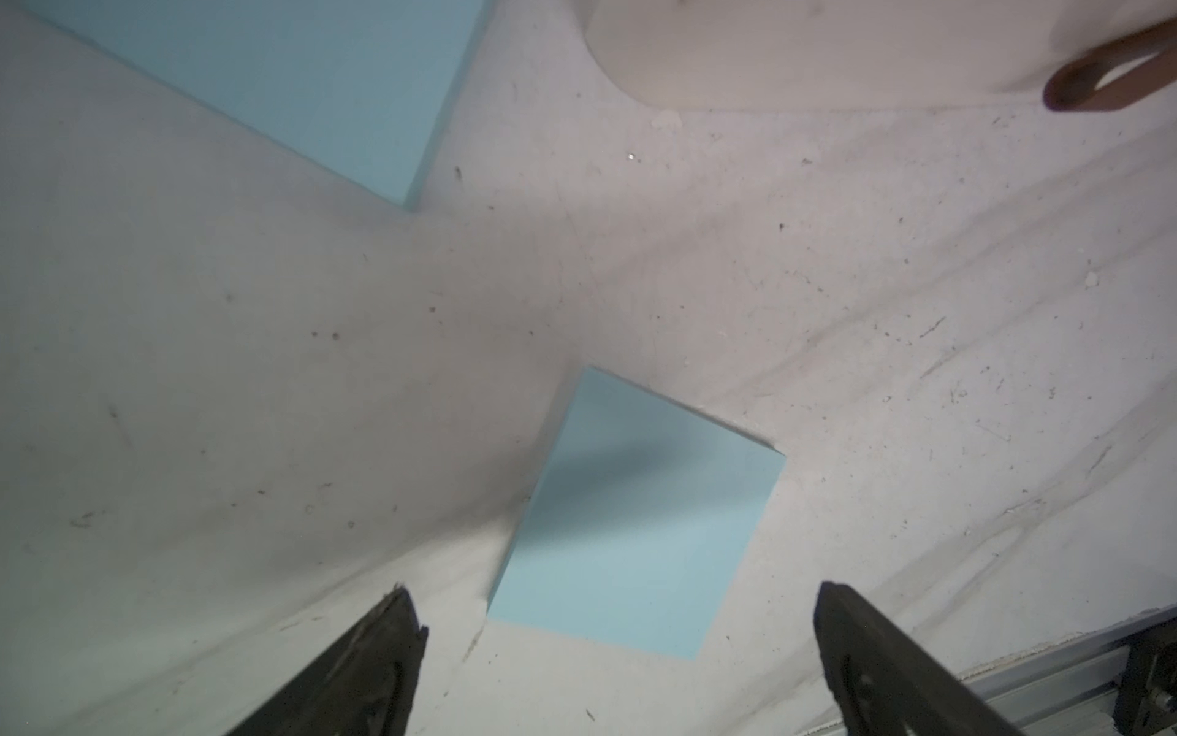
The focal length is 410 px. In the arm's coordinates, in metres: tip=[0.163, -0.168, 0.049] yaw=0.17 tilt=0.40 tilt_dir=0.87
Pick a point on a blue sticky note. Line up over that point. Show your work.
Blue sticky note: at (651, 494)
Where the gripper would land: (573, 519)
Offset right in the image ≈ 0.026 m
Offset up in the image ≈ 0.004 m
Image right, in the arm's axes = (cos(yaw), sin(yaw)) = (cos(0.17), sin(0.17)) = (0.986, 0.169)
Image up, in the arm's axes = (-sin(yaw), cos(yaw)) = (-0.169, 0.986)
Move = offset right × image right + offset up × image up = 0.026 × (0.986, 0.169) + 0.004 × (-0.169, 0.986) = (0.025, 0.008) m
New position = tip + move = (0.163, -0.168) + (0.025, 0.008) = (0.188, -0.160) m
Length of the move = √(0.025² + 0.008²) = 0.026 m
Already lined up (within 0.02 m)? 0.026 ≥ 0.02, so no
